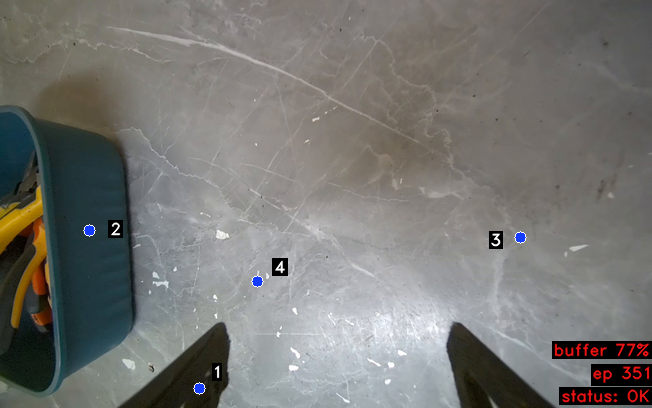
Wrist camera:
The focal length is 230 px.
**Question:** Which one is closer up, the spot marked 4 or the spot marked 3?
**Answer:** The spot marked 3 is closer to the camera.

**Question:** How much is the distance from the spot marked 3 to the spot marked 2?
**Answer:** 35.9 cm or so.

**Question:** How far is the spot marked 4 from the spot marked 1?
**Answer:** Close to 13.3 cm.

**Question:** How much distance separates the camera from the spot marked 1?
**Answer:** 7.9 cm or so.

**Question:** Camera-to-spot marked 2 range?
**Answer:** It's 21.7 cm away.

